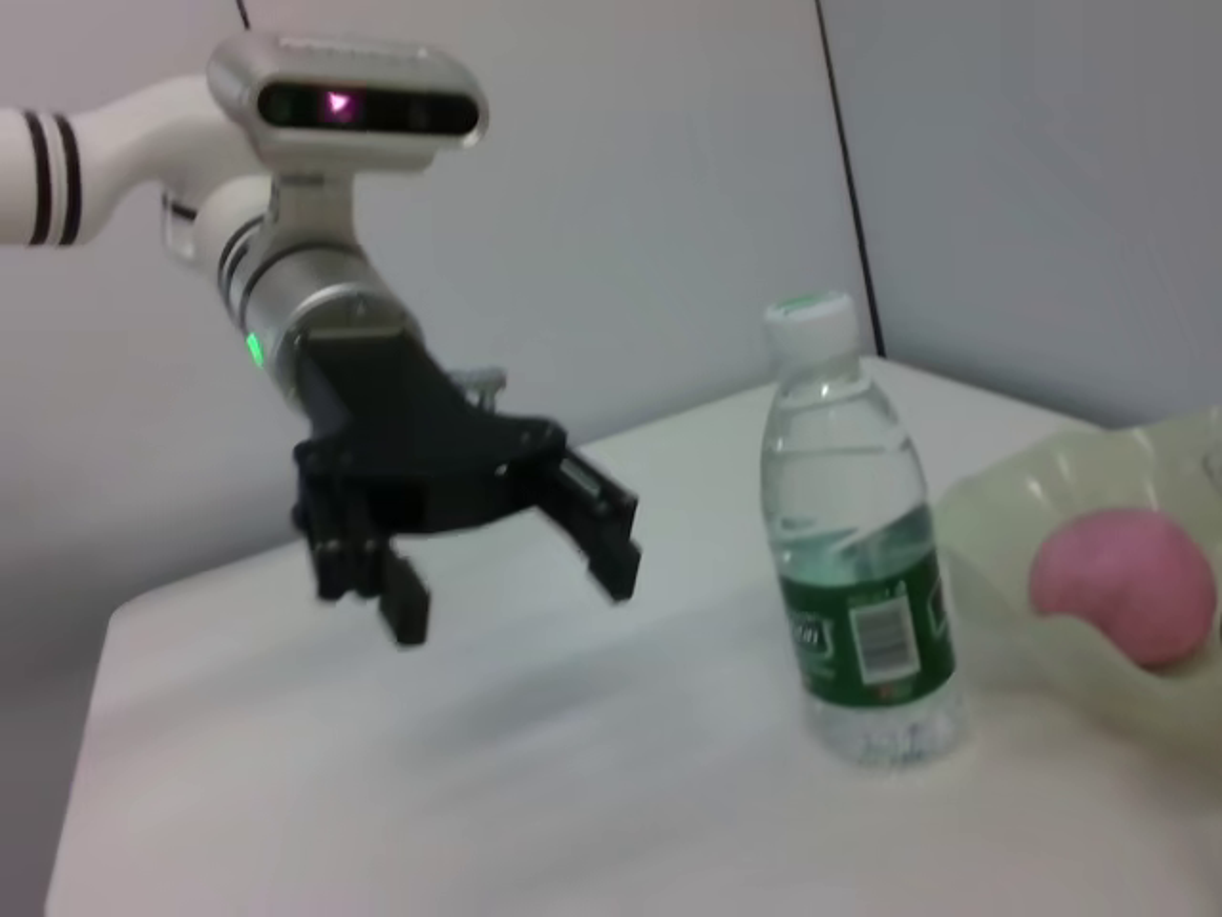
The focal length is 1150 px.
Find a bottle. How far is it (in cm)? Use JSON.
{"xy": [842, 495], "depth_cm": 40.0}
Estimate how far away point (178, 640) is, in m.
0.712
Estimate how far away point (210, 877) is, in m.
0.472
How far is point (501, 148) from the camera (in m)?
0.825
